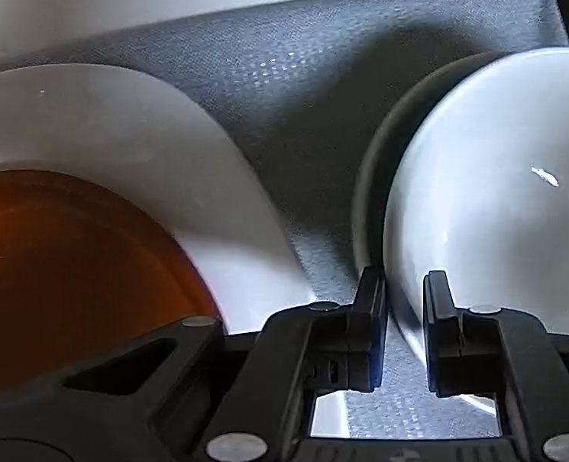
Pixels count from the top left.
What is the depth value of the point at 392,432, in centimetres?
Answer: Close to 21.1 centimetres.
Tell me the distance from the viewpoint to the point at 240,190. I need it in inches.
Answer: Estimated at 7.6 inches.
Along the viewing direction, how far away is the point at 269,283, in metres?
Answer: 0.195 metres.
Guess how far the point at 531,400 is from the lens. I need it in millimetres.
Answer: That's 69 millimetres.
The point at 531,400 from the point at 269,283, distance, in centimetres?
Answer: Estimated: 13.2 centimetres.
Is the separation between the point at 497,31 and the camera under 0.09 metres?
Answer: no
